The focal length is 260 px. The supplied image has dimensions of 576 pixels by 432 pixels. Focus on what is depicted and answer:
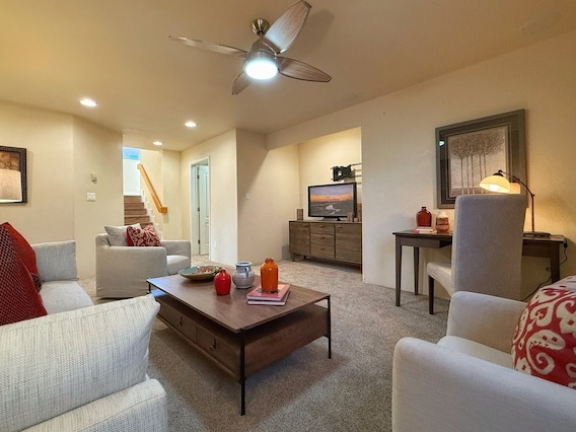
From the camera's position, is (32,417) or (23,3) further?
(23,3)

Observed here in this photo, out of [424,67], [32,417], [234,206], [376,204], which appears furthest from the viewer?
[234,206]

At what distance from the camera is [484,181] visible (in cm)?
243

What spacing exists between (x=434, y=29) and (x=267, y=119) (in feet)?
8.08

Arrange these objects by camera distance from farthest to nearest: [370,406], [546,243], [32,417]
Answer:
[546,243], [370,406], [32,417]

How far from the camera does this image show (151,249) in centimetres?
278

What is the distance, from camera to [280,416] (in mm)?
1266

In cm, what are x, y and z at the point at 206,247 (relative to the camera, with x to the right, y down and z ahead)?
(-190, 74, 604)

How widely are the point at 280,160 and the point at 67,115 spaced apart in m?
3.35

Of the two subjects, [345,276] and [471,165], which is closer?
[471,165]

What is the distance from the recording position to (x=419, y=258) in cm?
314

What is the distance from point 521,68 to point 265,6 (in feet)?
7.72

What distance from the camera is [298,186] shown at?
5478 mm

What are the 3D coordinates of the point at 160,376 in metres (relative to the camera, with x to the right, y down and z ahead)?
(-0.76, 0.96, 1.55)

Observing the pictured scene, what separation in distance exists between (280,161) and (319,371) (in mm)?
4072

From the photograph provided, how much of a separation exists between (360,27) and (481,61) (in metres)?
1.43

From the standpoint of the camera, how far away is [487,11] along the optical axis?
6.41 feet

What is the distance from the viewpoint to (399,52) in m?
2.42

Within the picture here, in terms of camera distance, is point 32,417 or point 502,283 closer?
point 32,417

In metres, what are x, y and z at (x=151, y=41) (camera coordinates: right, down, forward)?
(-1.11, -1.42, 2.11)

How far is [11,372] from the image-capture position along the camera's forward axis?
1.65ft

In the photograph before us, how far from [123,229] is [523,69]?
4326mm

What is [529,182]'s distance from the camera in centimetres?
249
